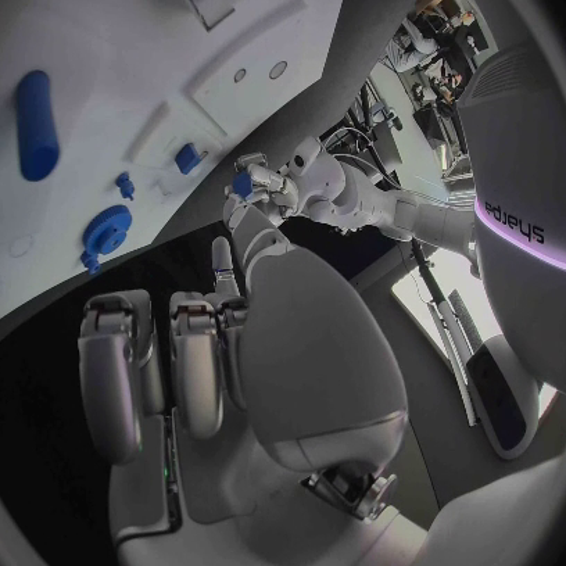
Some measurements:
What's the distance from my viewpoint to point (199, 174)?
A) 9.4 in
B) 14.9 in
A
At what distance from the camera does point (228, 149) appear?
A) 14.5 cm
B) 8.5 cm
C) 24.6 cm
C
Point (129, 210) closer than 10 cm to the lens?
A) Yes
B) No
B
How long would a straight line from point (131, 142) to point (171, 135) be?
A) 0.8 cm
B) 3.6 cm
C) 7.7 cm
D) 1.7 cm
B
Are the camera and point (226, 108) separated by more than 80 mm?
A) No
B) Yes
B
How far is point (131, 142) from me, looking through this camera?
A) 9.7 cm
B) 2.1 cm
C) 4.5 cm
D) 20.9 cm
A
